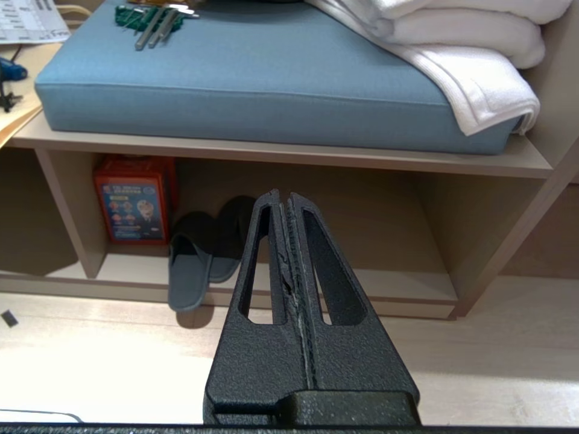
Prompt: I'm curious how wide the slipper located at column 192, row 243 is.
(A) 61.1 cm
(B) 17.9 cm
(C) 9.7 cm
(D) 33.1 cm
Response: (C) 9.7 cm

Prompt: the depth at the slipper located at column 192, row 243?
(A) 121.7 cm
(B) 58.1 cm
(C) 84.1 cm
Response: (C) 84.1 cm

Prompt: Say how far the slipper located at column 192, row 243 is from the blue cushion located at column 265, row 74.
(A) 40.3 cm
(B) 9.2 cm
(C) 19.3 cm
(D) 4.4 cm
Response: (A) 40.3 cm

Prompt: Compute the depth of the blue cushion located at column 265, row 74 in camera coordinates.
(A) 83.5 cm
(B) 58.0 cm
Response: (B) 58.0 cm

